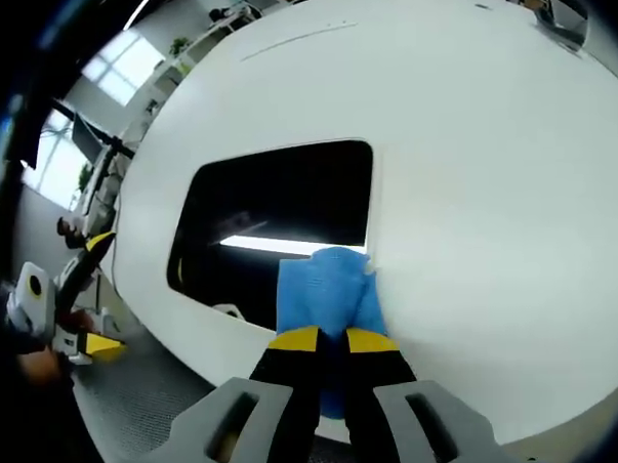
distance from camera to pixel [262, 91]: 26.7 cm.
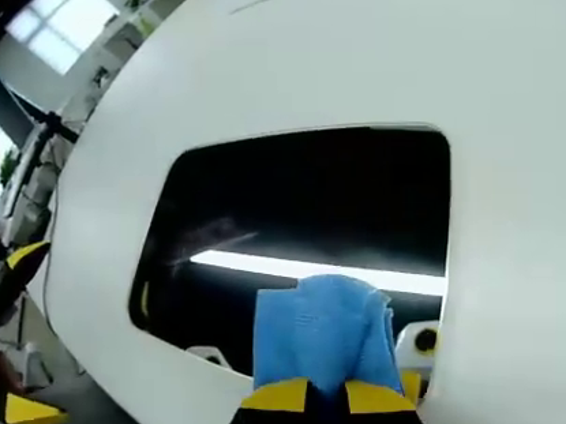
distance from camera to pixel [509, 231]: 11.1 cm.
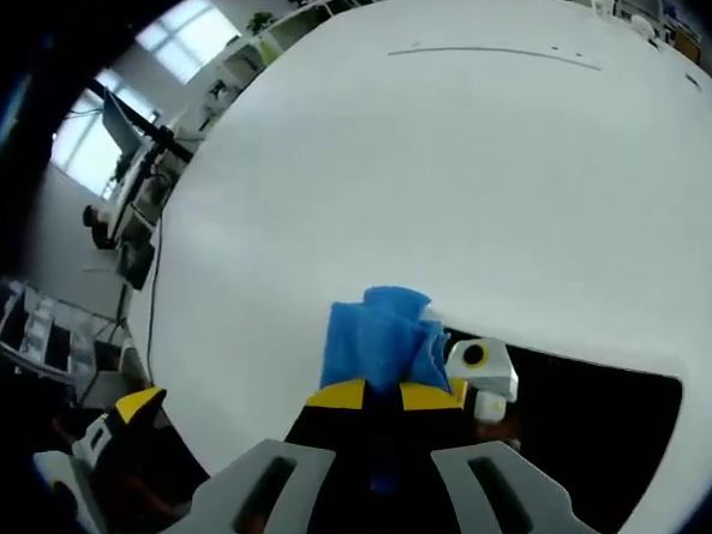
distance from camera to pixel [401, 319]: 11.0 cm.
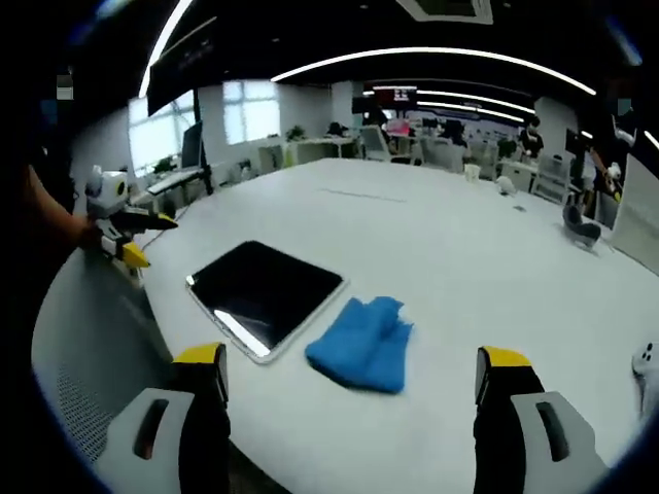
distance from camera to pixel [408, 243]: 37.6 cm.
